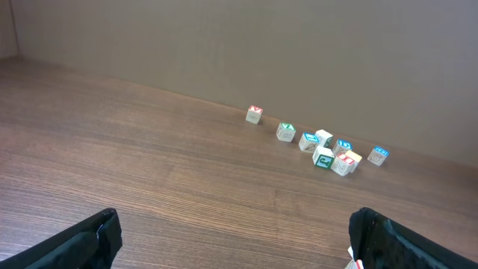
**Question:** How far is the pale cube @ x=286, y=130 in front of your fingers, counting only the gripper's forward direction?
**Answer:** 407 mm

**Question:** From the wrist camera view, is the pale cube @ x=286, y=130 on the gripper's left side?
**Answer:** no

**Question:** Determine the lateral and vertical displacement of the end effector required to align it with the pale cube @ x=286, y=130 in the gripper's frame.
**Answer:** right 99 mm, down 150 mm

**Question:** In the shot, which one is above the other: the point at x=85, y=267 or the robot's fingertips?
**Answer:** the robot's fingertips

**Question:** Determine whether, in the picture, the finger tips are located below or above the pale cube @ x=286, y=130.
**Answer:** below

